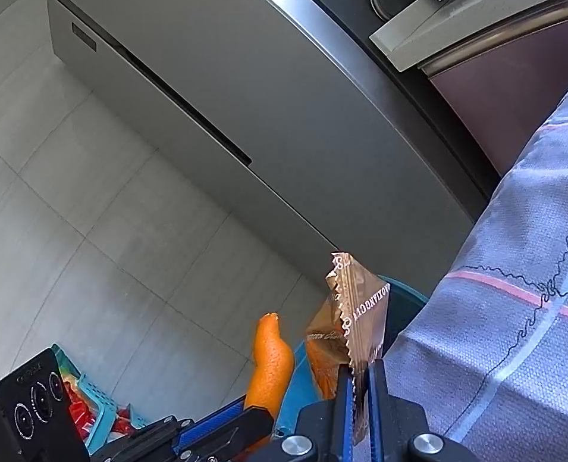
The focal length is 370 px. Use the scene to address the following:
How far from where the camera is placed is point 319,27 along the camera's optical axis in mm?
540

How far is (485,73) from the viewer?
0.47 meters

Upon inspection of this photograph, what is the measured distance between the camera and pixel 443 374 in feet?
0.52

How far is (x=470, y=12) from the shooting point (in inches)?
16.21

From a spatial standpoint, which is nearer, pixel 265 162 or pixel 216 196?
pixel 265 162

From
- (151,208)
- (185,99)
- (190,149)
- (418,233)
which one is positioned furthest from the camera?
(151,208)

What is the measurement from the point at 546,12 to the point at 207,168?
3.418ft

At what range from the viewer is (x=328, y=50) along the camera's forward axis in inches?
21.35

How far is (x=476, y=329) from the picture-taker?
0.16 meters

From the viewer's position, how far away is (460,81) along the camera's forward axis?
51.9 centimetres

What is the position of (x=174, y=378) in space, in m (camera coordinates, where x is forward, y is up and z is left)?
(1.280, -0.541, 0.439)

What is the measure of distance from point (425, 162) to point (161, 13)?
634mm

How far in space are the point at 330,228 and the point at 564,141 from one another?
33.03 inches

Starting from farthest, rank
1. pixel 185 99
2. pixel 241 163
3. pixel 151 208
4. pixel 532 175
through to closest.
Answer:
pixel 151 208 > pixel 241 163 > pixel 185 99 > pixel 532 175

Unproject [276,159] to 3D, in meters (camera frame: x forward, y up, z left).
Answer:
(0.896, 0.177, 0.023)

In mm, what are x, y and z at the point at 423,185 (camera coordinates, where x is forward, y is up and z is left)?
(648, 90, -257)

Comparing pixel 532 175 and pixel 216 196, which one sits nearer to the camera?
pixel 532 175

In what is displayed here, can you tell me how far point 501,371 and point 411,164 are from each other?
1.778ft

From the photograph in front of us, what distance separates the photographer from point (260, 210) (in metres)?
1.23

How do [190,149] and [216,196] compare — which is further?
[216,196]

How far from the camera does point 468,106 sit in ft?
1.79

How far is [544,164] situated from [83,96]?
152.7 centimetres

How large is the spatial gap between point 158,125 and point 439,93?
87.6cm
